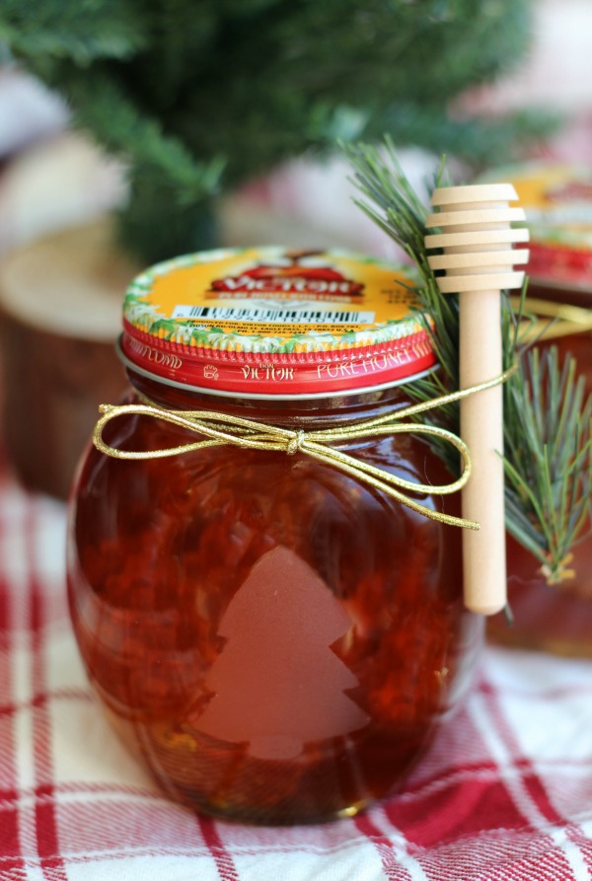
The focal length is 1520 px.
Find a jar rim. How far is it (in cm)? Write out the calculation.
Location: (269, 394)
Edge pixels: (127, 370), (435, 370)
Span in the image = 435 − 127 = 308 px
Actual span ≈ 6.8 cm
Depth = focal length × actual span / span in the image = 1520 × 6.8 / 308 = 33.6 cm
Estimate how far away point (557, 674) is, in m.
0.439
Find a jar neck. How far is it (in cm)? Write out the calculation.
Location: (275, 405)
Edge pixels: (133, 388), (406, 405)
Span in the image = √((406 − 133)² + (405 − 388)²) = 274 px
Actual span ≈ 6.0 cm
Depth = focal length × actual span / span in the image = 1520 × 6.0 / 274 = 33.3 cm
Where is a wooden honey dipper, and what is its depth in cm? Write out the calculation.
Location: (481, 361)
Edge pixels: (476, 186), (487, 613)
Span in the image = √((487 − 476)² + (613 − 186)²) = 427 px
Actual span ≈ 9.6 cm
Depth = focal length × actual span / span in the image = 1520 × 9.6 / 427 = 34.2 cm
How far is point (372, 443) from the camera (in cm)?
34.3
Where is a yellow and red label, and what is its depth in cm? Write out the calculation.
Location: (276, 322)
Edge pixels: (125, 319), (427, 330)
Span in the image = √((427 − 125)² + (330 − 319)²) = 302 px
Actual span ≈ 6.8 cm
Depth = focal length × actual span / span in the image = 1520 × 6.8 / 302 = 34.2 cm
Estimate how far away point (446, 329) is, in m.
0.354
